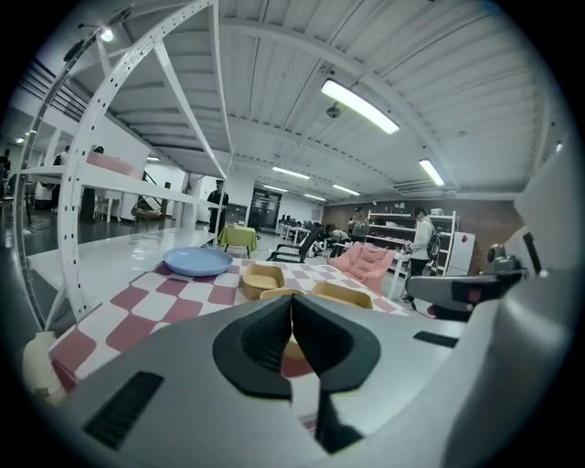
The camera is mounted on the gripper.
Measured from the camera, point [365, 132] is 2.09 m away.
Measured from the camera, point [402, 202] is 3.94 m away.
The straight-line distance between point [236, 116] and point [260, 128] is 0.58 m.
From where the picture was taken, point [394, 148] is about 2.21 m away.
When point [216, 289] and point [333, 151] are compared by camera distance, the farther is point [333, 151].
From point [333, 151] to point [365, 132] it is 0.95 m.
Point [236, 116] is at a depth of 2.23 m.
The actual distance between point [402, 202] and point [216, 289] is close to 5.55 m.
